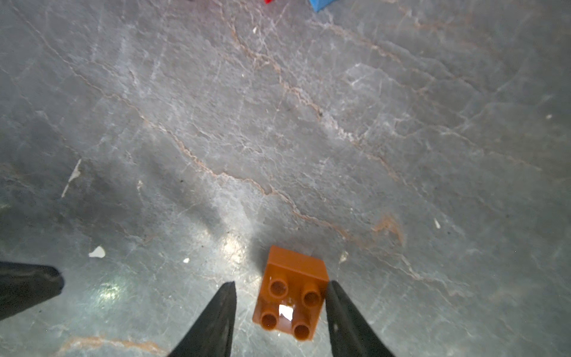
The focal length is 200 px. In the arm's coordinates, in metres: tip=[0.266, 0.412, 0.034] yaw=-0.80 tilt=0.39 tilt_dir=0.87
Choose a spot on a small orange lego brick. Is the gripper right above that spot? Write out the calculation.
Small orange lego brick: pixel (291, 296)
Going straight down, the gripper lands at: (281, 292)
Error right in the image ≈ 0.005 m
Error up in the image ≈ -0.002 m
Image right, in the arm's axes = (cos(yaw), sin(yaw)) = (cos(-0.80), sin(-0.80)) = (0.697, -0.717)
Image up, in the arm's axes = (-sin(yaw), cos(yaw)) = (0.717, 0.697)
Move = error right * image right + error up * image up = 0.005 * (0.697, -0.717) + (-0.002) * (0.717, 0.697) = (0.002, -0.005) m
Target = tip + move = (0.266, 0.412) + (0.002, -0.005) = (0.268, 0.407) m
Length of the move = sqrt(0.002^2 + (-0.005)^2) = 0.005 m
Lined up (within 0.02 m)? 0.005 < 0.02, so yes
